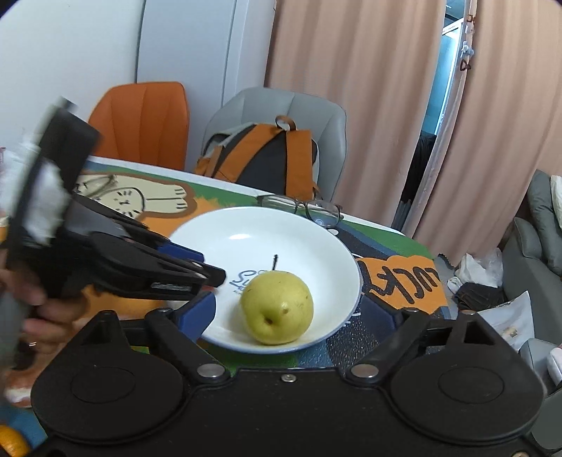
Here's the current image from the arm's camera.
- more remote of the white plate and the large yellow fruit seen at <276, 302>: the white plate
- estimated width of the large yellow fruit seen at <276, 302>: 0.053 metres
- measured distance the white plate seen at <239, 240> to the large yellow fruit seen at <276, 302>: 0.147 metres
